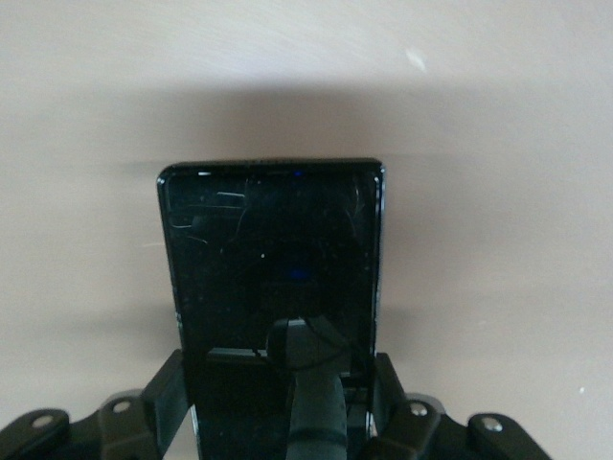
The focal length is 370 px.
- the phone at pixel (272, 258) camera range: 0.118 metres
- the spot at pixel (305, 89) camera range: 0.135 metres
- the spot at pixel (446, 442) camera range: 0.101 metres
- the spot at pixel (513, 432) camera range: 0.097 metres
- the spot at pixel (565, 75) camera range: 0.134 metres
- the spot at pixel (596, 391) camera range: 0.188 metres
